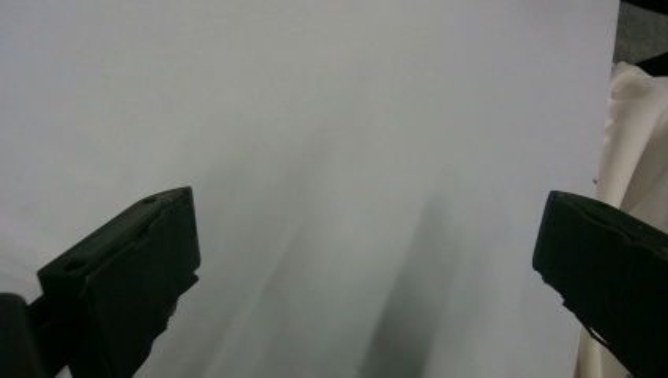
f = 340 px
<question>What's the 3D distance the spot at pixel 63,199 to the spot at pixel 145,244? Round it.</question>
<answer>4 inches</answer>
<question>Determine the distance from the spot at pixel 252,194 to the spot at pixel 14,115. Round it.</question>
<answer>4 inches</answer>
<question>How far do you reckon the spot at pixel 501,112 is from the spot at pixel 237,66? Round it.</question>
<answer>5 inches</answer>
